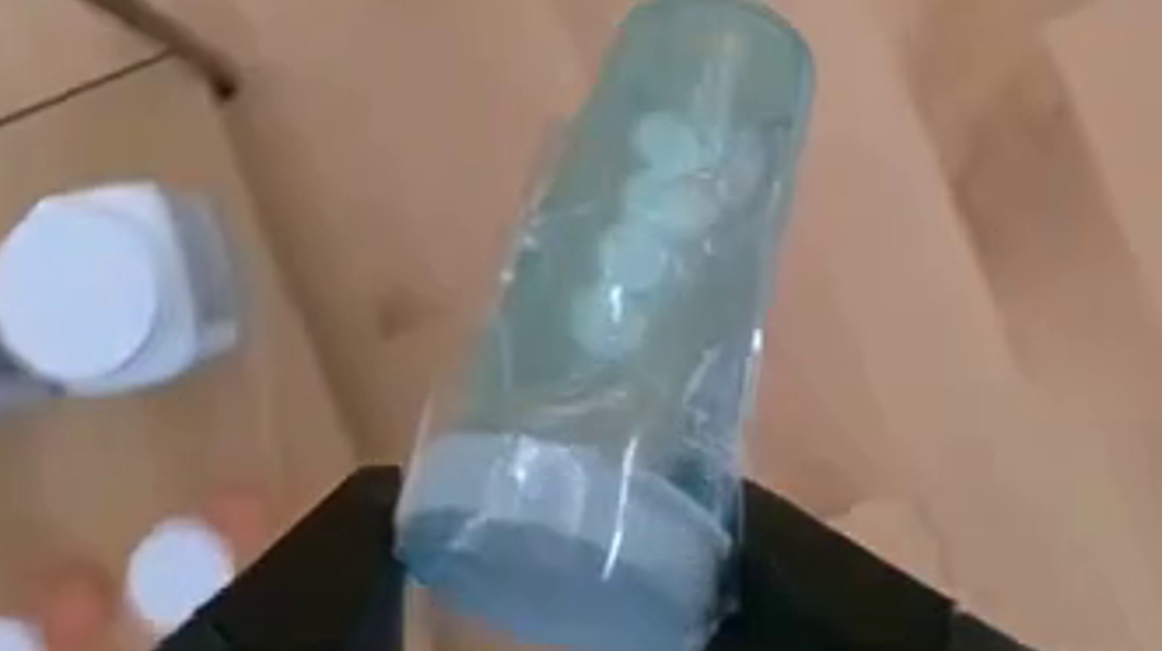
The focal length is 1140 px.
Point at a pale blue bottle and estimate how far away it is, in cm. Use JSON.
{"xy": [600, 323], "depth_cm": 9.5}
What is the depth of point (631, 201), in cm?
10.4
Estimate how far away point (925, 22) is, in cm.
36.7
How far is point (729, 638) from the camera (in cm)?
9.5
